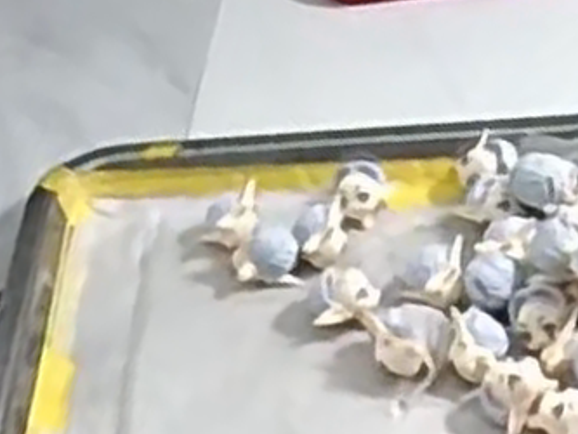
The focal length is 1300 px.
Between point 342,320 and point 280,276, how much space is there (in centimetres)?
4.4

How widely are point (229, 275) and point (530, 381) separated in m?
0.151

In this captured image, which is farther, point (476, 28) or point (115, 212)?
point (476, 28)

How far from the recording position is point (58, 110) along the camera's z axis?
69.0 cm

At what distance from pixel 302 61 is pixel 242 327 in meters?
0.217

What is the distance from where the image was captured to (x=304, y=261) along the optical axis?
0.561 meters

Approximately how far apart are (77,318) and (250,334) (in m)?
0.074

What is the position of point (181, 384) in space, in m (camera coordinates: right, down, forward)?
(-0.042, 0.066, 0.522)

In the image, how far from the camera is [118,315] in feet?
1.846

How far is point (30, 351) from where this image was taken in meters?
0.535

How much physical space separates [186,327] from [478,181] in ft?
0.472

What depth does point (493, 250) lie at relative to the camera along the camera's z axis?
53.8 cm

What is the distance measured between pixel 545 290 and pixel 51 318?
204 mm

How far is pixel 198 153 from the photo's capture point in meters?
0.623

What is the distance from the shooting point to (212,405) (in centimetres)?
51.0

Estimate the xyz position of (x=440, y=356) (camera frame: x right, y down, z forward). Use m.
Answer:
(0.059, 0.054, 0.504)

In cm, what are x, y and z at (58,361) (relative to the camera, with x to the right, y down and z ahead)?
(-9.2, 5.8, 53.6)

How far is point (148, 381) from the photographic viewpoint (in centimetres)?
52.7

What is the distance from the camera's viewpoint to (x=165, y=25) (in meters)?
0.751
